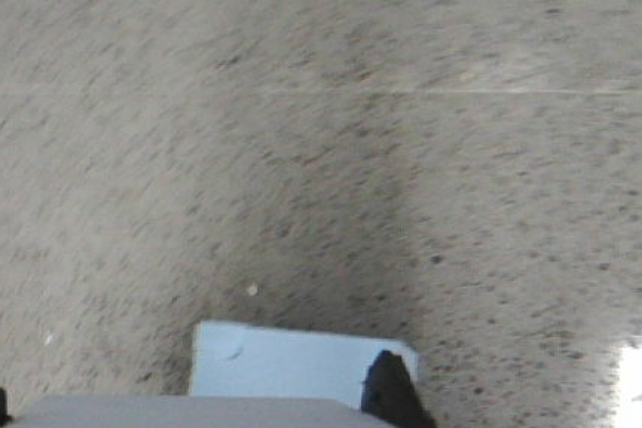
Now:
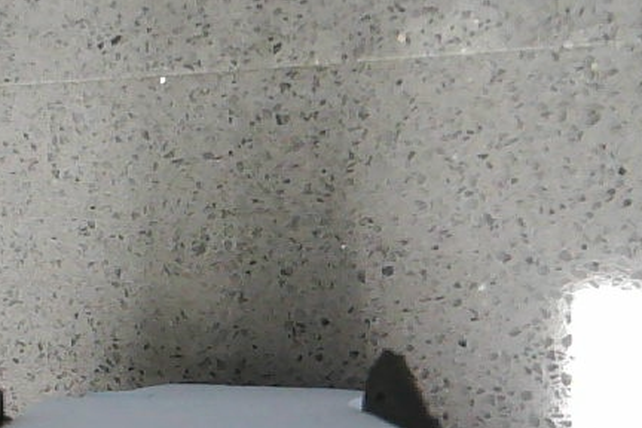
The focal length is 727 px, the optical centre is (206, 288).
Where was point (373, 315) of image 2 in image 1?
[421, 294]
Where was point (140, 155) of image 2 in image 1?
[242, 154]
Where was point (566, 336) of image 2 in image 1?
[577, 321]
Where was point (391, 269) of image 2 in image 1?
[439, 258]
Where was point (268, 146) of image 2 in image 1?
[348, 154]
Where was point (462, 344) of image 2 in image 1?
[492, 321]
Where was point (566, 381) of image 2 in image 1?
[575, 355]
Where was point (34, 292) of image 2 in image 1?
[145, 259]
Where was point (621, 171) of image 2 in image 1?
[633, 193]
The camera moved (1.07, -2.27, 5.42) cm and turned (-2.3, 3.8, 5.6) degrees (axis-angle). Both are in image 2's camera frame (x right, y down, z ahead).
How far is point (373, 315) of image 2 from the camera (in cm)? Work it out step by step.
Match in image 1: (421, 294)
Lens distortion: small
Corrected for the turn = (421, 294) rotated by (2.3, -3.8, -5.6) degrees = (368, 247)
Disparity in y = 247 − 315 = -68 px
Pixels from centre = 247 − 288 = -41 px
Depth = (focal length × move down − pixels from centre × move ahead) ÷ disparity = (727 × (-2.27) − (-41) × 5.42) ÷ (-68) = (-1650.29 − (-222.22)) ÷ (-68) = -1428.07 ÷ (-68) = 21.0 cm
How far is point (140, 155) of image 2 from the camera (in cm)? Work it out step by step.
Match in image 1: (242, 154)
Lens distortion: small
Corrected for the turn = (242, 154) rotated by (2.3, -3.8, -5.6) degrees = (179, 123)
Disparity in x = 179 − 140 = 39 px
Pixels from centre = 179 − 206 = -27 px
Depth = (focal length × move right − pixels from centre × move ahead) ÷ disparity = (727 × 1.07 − (-27) × 5.42) ÷ 39 = (777.89 − (-146.34)) ÷ 39 = 924.23 ÷ 39 = 23.7 cm
